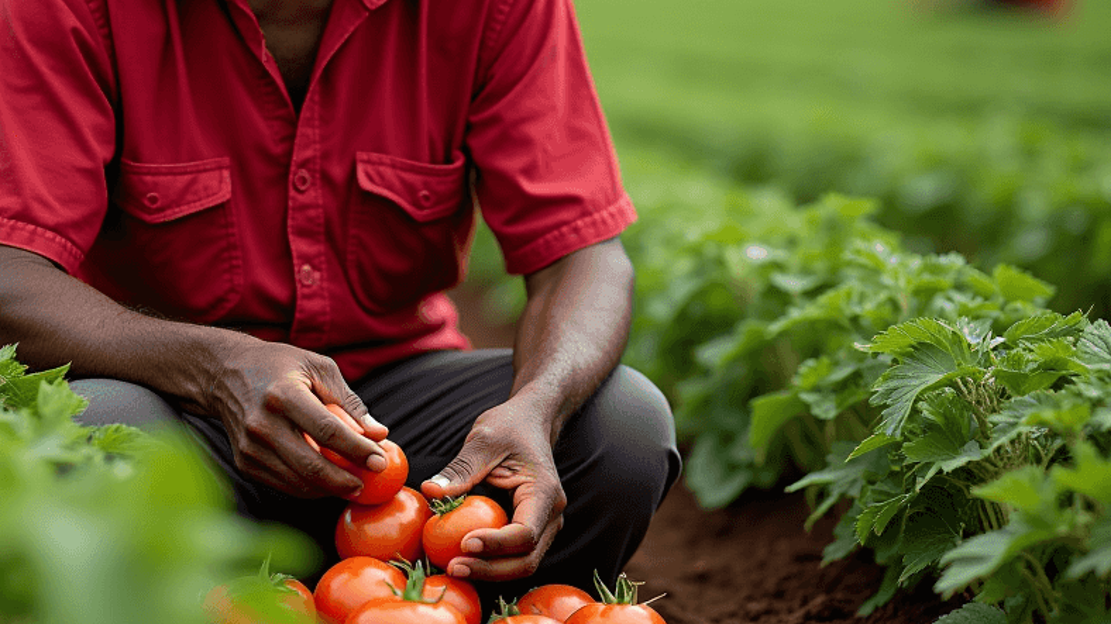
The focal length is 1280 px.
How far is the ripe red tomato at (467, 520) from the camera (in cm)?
248.7
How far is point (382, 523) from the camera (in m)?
2.590
